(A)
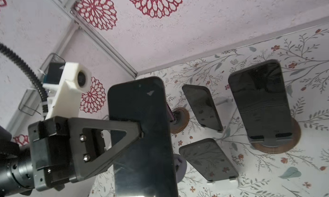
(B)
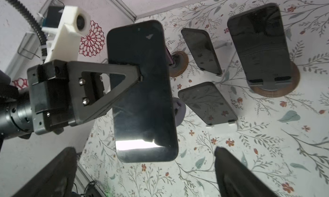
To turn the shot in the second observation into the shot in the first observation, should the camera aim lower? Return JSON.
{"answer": "no"}
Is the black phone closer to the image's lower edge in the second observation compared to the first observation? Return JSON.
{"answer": "no"}
